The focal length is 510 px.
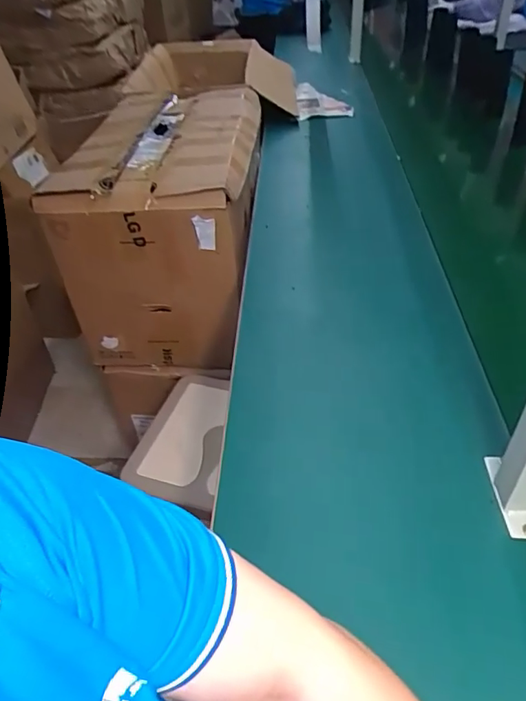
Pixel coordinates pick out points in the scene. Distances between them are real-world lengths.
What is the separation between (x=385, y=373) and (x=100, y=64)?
2.345m

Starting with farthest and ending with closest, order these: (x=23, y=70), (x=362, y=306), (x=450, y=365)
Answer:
(x=23, y=70), (x=362, y=306), (x=450, y=365)

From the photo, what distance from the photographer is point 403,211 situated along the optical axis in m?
1.013

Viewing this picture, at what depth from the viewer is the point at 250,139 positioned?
1.174 metres

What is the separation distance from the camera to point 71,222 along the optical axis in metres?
0.978

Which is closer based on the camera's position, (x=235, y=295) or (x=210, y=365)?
(x=235, y=295)

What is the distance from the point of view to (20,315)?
5.703 ft

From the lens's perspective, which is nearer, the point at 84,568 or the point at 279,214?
the point at 84,568

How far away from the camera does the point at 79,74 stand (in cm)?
237.4

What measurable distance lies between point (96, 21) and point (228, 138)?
5.737 feet

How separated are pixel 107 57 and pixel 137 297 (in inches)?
75.24

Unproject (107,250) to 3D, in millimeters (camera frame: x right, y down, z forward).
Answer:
(-309, -197, 1012)

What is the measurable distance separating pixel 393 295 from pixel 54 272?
1329 mm

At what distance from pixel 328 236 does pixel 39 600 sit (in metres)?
0.875

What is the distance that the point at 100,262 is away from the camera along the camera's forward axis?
3.385 feet

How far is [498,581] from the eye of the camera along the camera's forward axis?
0.506 metres

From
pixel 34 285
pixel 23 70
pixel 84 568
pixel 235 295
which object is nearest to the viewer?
pixel 84 568

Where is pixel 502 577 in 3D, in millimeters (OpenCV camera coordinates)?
(237, 225, 507)

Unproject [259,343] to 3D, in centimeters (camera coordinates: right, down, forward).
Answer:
(-0.6, -1.2, 86.7)

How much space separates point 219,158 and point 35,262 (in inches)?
39.88

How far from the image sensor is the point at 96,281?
1.067 metres

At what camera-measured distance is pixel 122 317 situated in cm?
111.9

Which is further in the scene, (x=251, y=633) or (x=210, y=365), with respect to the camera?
(x=210, y=365)
